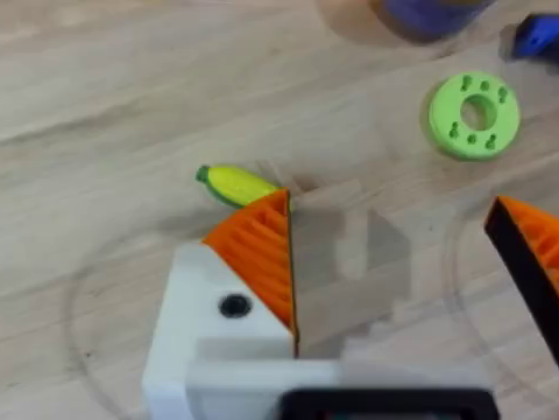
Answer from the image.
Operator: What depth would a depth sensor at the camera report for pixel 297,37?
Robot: 0.469 m
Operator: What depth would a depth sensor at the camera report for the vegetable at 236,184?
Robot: 0.398 m
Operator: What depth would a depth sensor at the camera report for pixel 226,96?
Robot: 0.447 m
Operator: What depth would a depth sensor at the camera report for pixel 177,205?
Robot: 0.417 m
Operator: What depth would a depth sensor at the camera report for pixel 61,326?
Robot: 0.384 m
